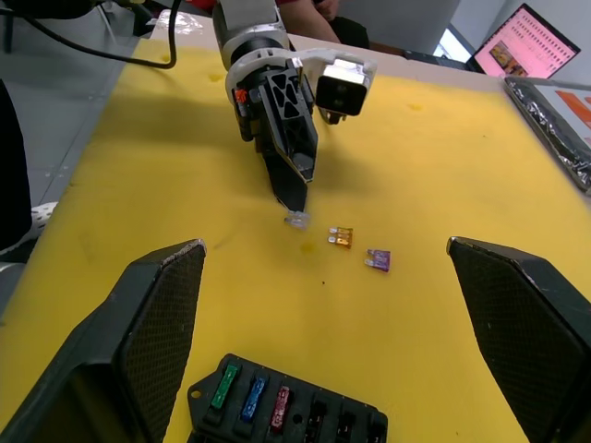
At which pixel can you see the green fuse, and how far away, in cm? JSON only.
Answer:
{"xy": [222, 389], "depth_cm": 17.5}

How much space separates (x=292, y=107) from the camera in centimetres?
26.5

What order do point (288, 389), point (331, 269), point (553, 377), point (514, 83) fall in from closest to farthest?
point (553, 377) → point (288, 389) → point (331, 269) → point (514, 83)

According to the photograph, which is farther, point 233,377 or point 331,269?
point 331,269

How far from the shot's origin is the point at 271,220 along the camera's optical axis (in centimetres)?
28.2

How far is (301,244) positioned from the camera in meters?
0.273

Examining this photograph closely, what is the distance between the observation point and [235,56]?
296 mm

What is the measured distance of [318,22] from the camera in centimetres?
83.3

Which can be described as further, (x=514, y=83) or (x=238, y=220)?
(x=514, y=83)

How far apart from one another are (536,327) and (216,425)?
0.148 m

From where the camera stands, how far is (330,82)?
28.8 cm

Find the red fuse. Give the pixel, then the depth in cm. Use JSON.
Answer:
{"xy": [279, 408], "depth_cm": 16.8}

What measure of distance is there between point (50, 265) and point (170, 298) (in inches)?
7.38

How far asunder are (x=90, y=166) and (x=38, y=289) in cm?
10.9

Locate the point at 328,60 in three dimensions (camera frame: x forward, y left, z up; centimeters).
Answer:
(30.3, -2.6, 13.4)

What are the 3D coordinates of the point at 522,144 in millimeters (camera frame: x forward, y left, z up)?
(480, -297, 102)

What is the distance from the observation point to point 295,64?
27.7 centimetres

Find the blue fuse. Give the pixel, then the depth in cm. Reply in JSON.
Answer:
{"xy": [251, 398], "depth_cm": 17.1}

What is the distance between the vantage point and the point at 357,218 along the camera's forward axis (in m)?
0.306

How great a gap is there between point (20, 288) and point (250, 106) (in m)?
0.191
